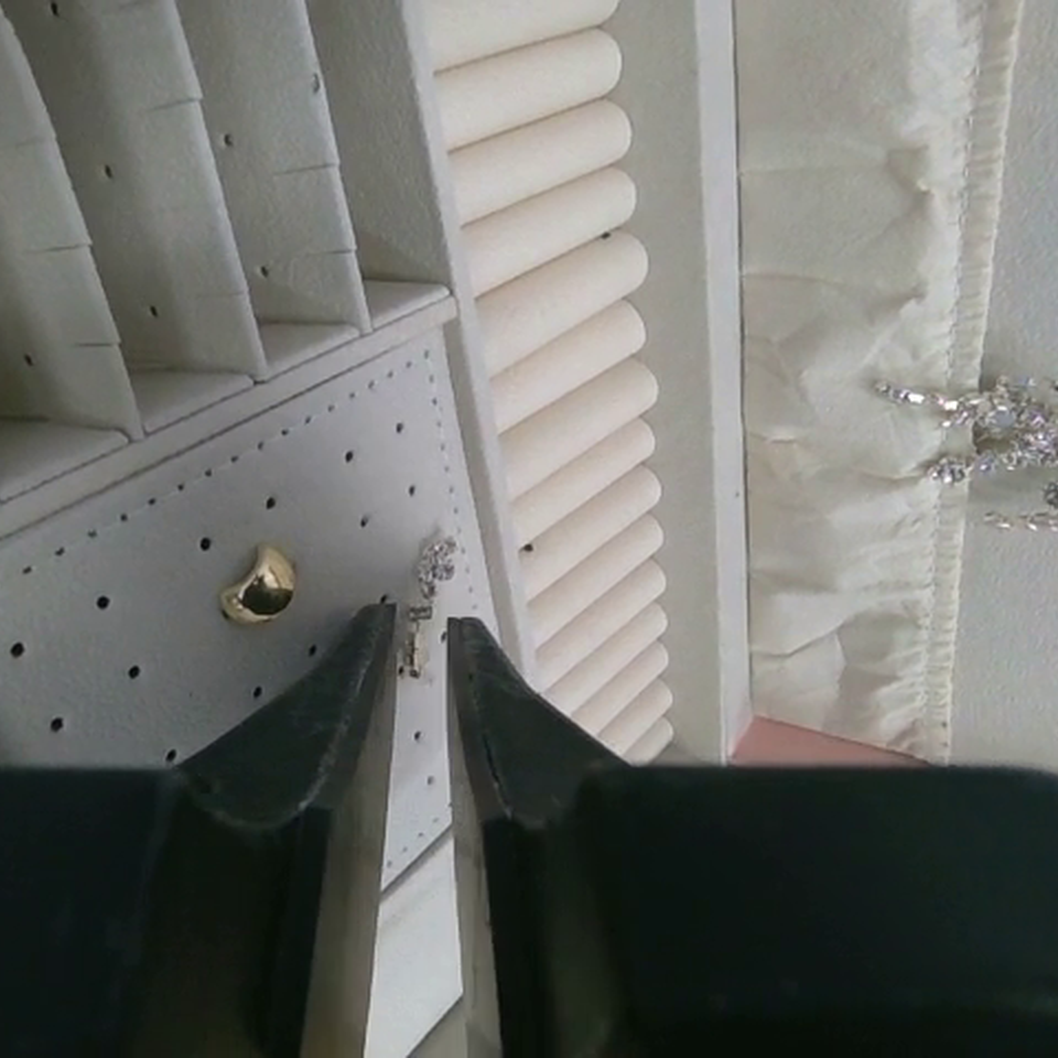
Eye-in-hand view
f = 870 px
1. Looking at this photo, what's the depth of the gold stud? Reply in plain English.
The gold stud has a depth from the camera of 12.8 cm.
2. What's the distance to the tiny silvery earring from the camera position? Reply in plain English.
Along the camera's viewing axis, the tiny silvery earring is 16.0 cm out.
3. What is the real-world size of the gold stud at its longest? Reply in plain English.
Tip to tip, the gold stud measures about 1.2 cm.
